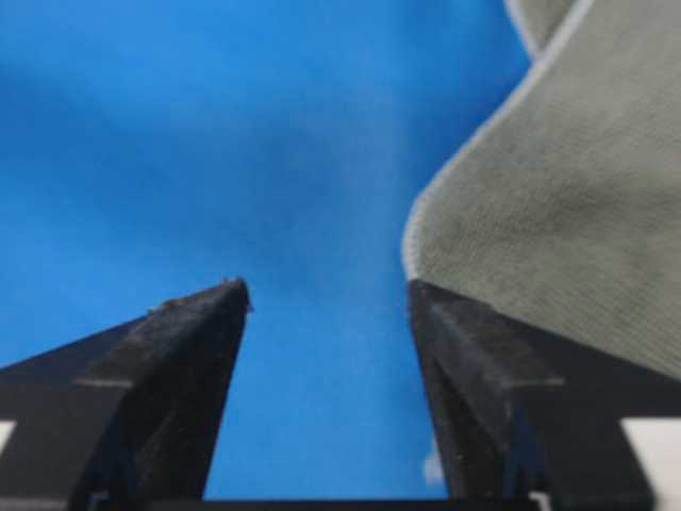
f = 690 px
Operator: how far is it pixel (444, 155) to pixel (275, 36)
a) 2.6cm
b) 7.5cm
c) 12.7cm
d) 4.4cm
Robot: b)
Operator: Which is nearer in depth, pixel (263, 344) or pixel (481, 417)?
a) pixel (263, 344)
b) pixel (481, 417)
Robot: b)
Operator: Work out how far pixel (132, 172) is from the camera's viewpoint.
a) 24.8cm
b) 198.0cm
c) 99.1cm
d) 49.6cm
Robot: a)
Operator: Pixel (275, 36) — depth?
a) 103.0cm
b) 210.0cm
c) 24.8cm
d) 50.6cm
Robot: c)
